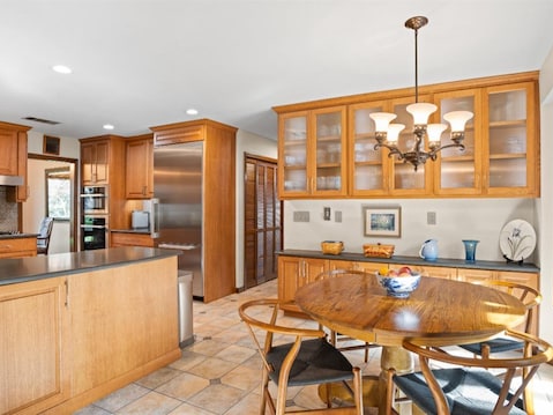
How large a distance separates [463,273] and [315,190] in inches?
67.6

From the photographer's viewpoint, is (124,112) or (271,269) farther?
(271,269)

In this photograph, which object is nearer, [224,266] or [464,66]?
[464,66]

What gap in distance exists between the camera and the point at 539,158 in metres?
3.00

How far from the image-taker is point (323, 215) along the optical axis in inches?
171

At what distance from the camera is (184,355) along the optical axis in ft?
10.2

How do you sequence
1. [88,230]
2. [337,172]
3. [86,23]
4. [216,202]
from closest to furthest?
[86,23]
[337,172]
[216,202]
[88,230]

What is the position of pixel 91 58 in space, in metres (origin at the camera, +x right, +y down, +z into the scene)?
(-1.45, -1.18, 2.87)

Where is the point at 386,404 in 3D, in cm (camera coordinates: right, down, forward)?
(54, 96, 171)

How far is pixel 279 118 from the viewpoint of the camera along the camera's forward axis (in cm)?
419

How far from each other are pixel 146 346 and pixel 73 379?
56 cm

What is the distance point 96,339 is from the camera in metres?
2.41

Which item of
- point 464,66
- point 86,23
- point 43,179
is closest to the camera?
point 86,23

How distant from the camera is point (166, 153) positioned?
5.11 metres

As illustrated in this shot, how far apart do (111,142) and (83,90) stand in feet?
7.73

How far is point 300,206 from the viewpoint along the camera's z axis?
4.52m

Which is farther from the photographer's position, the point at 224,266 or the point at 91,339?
the point at 224,266

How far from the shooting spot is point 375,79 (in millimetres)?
3225

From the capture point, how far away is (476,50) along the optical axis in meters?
2.60

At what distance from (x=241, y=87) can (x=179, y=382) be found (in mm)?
2632

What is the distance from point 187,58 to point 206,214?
2.29 metres

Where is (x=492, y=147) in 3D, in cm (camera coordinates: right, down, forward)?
(204, -57, 321)

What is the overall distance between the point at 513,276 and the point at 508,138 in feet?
4.17
